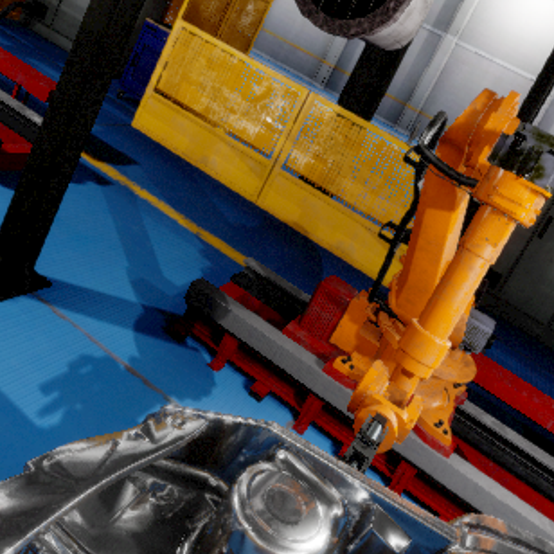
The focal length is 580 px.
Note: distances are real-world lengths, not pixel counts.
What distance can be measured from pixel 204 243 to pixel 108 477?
151 inches

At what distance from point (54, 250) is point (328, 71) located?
65.7 ft

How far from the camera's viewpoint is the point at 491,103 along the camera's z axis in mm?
2362

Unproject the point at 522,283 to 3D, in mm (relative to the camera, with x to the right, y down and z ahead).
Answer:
(3070, 55, 7035)

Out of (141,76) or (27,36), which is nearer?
(141,76)

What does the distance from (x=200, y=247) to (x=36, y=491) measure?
3839mm

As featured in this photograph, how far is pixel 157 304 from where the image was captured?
4.22 m

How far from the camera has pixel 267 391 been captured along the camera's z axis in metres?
3.81

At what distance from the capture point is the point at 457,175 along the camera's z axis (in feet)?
7.79

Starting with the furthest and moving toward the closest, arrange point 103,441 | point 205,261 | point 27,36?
point 27,36
point 205,261
point 103,441

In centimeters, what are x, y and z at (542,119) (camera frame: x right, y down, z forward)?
(972, -571, 1946)

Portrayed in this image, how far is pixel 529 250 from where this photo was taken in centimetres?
690

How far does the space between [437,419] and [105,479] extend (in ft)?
7.84

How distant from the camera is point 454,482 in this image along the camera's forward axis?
3413 mm

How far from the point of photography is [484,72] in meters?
19.9

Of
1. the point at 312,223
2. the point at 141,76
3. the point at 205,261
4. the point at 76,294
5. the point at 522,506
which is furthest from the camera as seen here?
the point at 141,76

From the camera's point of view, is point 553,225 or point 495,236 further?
point 553,225

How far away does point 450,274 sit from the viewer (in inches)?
90.4

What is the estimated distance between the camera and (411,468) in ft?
11.6

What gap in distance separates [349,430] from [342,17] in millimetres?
2459

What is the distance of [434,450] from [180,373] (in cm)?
154

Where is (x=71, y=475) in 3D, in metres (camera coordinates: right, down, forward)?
(-0.48, 0.45, 1.57)

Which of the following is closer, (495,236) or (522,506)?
(495,236)
